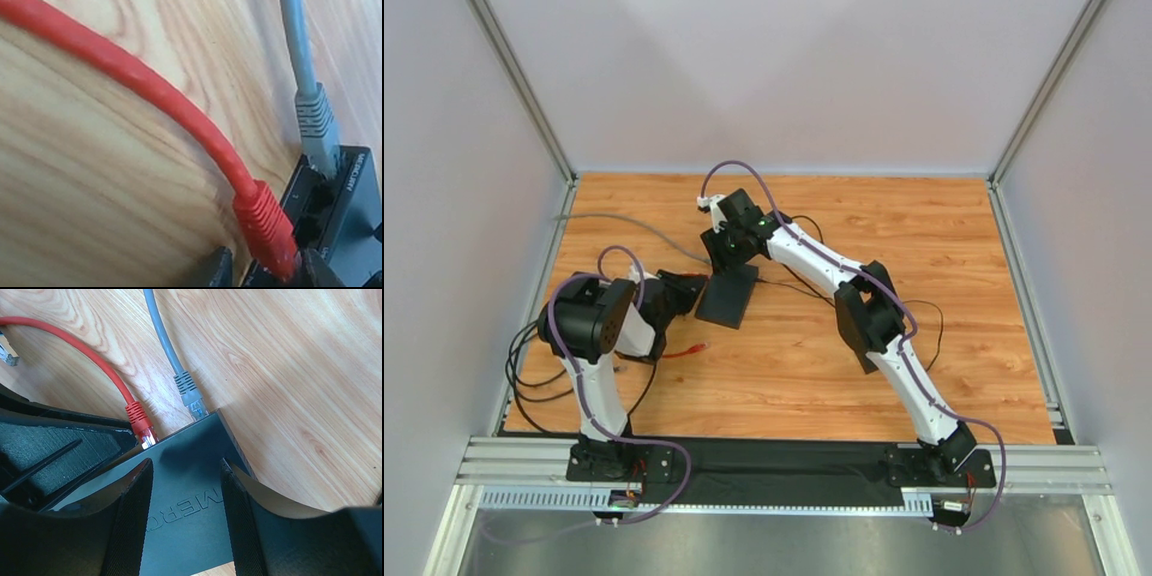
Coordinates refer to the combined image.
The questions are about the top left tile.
### Give the depth of the grey plug near (x=316, y=124) relative to the camera. A rough figure will do.
Close to 163 millimetres.

### i need the depth for the point at (x=189, y=128)
A rough figure will do.
127 millimetres, roughly.

### For my depth test, please say which of the point at (x=235, y=181) and the point at (x=118, y=108) is the farther object.
the point at (x=235, y=181)

### The red plug near (x=265, y=223) — depth? A rough figure will do.
Somewhere near 140 millimetres.

### Could you tell me how far apart the point at (x=169, y=124) and the grey plug near (x=316, y=124) really are? A rough figure will do.
They're about 57 millimetres apart.

### Range to the point at (x=106, y=286)? A rough figure will do.
About 113 millimetres from the camera.

### the point at (x=27, y=78) or the point at (x=169, y=124) nearer to camera
the point at (x=27, y=78)

### How far is the point at (x=52, y=58) from where the picture was taken? A rough figure will do.
I'd estimate 99 millimetres.

